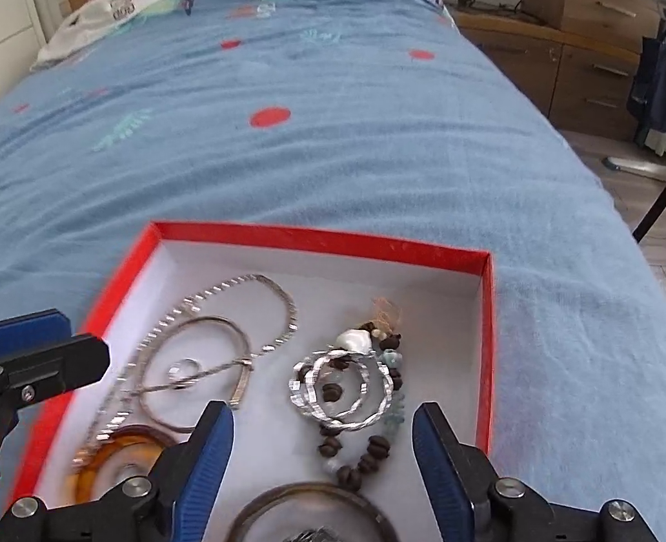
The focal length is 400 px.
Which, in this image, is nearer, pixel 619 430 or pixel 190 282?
pixel 619 430

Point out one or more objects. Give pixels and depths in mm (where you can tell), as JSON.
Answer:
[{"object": "thin bangle", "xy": [197, 371]}, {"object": "brown bead string", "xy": [359, 448]}, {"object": "red box", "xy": [326, 239], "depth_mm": 211}, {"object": "silver chain necklace", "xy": [249, 287]}, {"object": "amber bangle", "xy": [120, 462]}, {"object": "blue bedspread", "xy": [282, 125], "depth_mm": 381}]

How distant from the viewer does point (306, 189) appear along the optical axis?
0.296 metres

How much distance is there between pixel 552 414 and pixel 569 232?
14.9 cm

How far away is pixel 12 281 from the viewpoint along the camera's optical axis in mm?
260

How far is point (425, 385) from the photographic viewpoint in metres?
0.182

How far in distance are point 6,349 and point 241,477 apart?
0.392 feet

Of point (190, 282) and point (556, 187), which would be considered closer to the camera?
point (190, 282)

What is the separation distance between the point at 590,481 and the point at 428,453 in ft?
0.381

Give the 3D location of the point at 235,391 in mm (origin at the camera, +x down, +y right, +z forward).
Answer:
(60, -49, 191)

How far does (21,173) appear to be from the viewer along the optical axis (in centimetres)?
40.0

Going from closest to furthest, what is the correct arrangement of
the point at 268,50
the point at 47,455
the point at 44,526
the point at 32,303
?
1. the point at 44,526
2. the point at 47,455
3. the point at 32,303
4. the point at 268,50

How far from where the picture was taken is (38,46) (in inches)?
53.94

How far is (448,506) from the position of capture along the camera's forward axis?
7.6 centimetres

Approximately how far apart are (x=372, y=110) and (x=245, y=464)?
0.353m

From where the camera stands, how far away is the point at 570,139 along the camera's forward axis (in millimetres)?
1319

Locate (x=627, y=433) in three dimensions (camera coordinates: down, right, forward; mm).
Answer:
(80, 155, 153)

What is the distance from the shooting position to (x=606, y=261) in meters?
0.238
